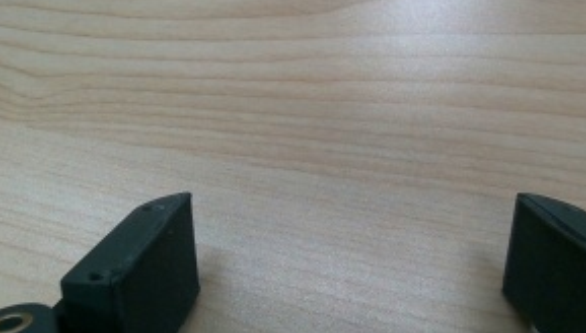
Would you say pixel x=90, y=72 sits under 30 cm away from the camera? yep
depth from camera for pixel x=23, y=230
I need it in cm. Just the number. 11.3
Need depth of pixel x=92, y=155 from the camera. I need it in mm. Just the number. 125
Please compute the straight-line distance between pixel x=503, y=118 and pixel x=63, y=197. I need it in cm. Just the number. 12.5
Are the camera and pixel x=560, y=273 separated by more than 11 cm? nope
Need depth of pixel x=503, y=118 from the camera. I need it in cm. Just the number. 12.8
